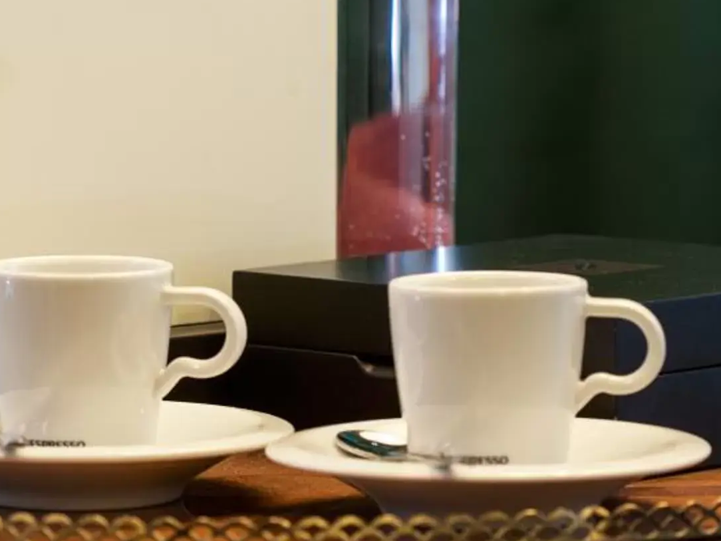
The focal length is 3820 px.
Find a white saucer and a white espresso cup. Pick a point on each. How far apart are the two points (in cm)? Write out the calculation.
White saucer: pixel (84, 464), depth ≈ 116.5 cm
White espresso cup: pixel (503, 362), depth ≈ 115.4 cm
Gap in the image plane ≈ 13.1 cm
Depth gap = 116.5 - 115.4 = 1.1 cm
Straight-line distance = sqrt(gap in the image plane^2 + depth gap^2) = sqrt(13.1^2 + 1.1^2) = 13.1 cm
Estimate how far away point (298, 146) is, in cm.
140.2
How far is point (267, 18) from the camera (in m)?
1.387
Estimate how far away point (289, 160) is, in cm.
140.0
